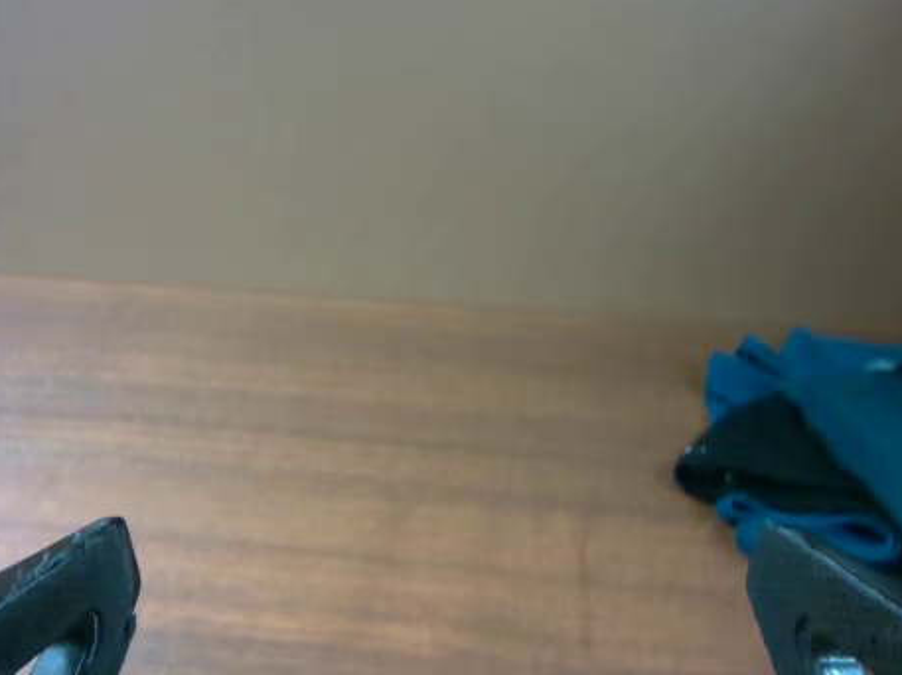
Am I, at my fingertips, closer than 7 inches to the blue cloth at (861, 535)? True or false? Answer: false
